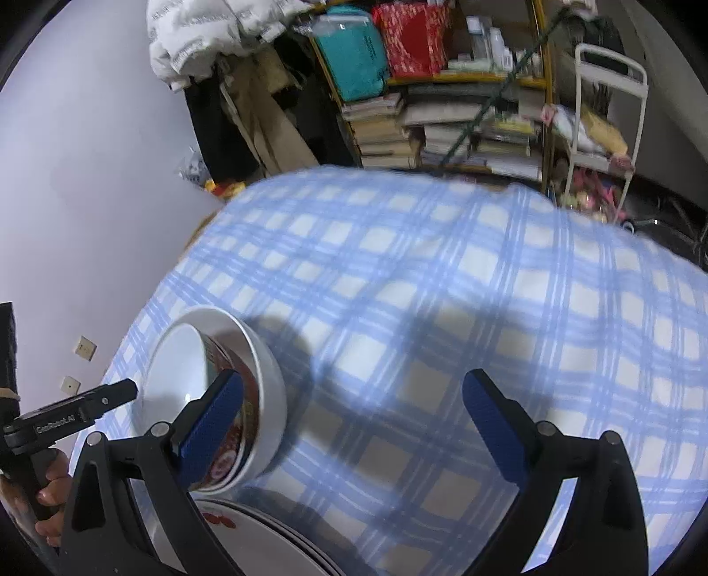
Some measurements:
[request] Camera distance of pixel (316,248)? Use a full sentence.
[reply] The estimated depth of pixel (316,248) from the camera is 27.9cm.
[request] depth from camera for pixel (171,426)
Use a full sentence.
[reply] The estimated depth of pixel (171,426) from the camera is 6.3cm.
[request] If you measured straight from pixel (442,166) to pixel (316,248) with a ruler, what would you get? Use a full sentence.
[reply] The real-world distance between pixel (442,166) and pixel (316,248) is approximately 66.0cm.
